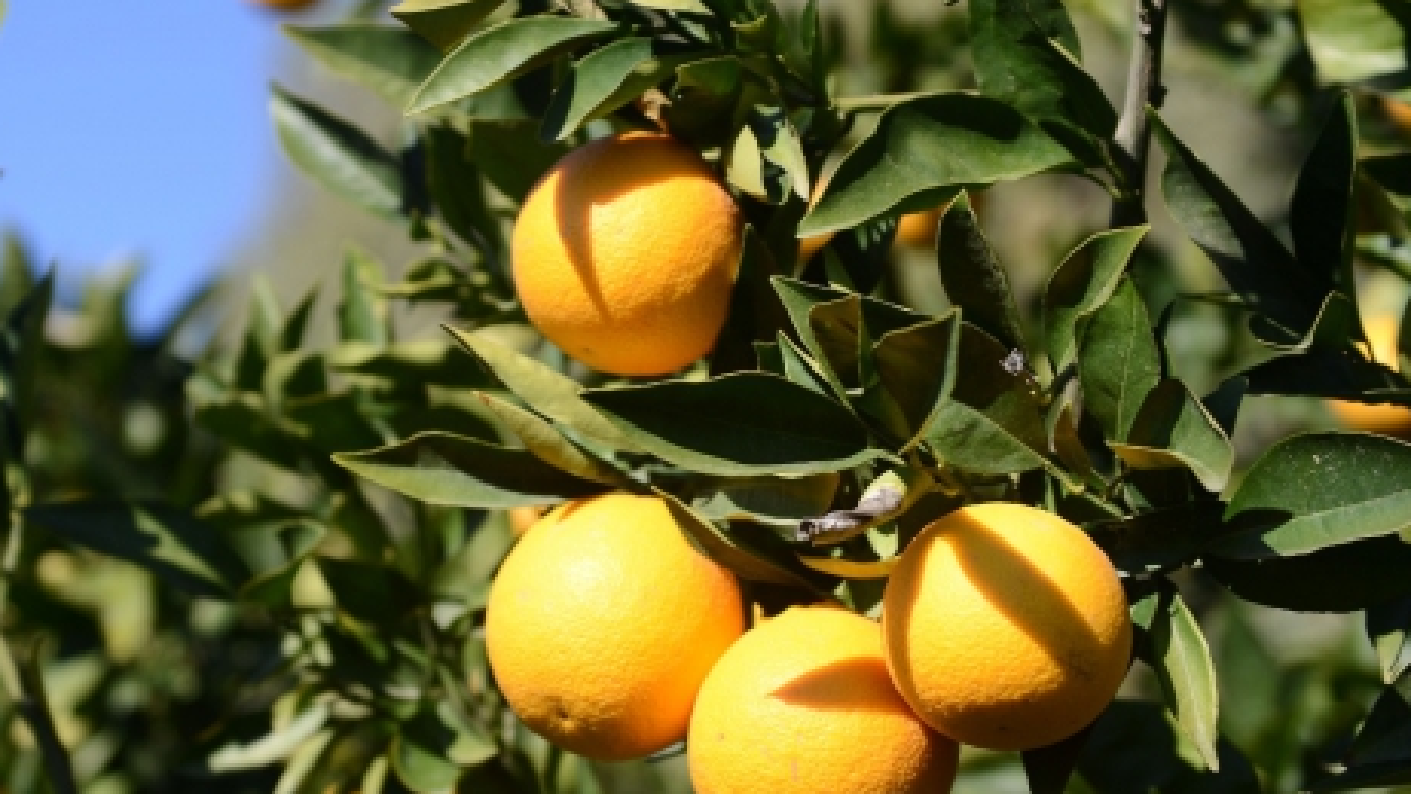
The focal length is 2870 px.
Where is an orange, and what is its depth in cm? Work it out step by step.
Location: (609, 627)
Endpoints: (581, 755), (636, 496)
Size in pixels = √((636 - 581)² + (755 - 496)²) = 265 px
Real size ≈ 7.3 cm
Distance = focal length × real size / size in pixels = 2870 × 7.3 / 265 = 79.1 cm
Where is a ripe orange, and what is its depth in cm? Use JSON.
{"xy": [813, 746], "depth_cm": 75.2}
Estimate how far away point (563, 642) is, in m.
0.79
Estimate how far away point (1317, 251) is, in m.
0.83
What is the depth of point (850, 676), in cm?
76.1
